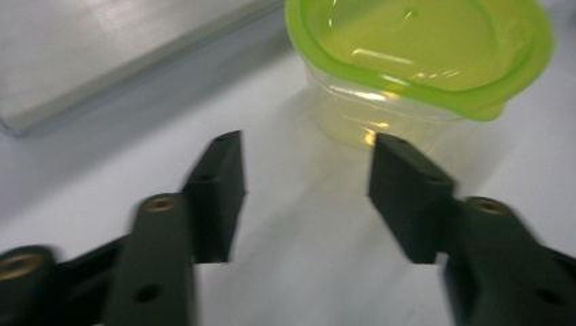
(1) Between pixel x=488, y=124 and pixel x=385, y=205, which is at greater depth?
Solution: pixel x=488, y=124
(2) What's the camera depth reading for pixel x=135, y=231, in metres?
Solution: 0.065m
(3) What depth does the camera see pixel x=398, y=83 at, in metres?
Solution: 0.107m
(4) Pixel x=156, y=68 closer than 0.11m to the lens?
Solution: no
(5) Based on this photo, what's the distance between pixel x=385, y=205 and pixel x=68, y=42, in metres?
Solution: 0.207m
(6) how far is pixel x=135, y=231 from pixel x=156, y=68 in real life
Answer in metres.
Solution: 0.152m
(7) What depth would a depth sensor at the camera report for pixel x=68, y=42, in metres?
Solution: 0.180m
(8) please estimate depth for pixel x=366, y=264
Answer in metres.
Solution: 0.130m
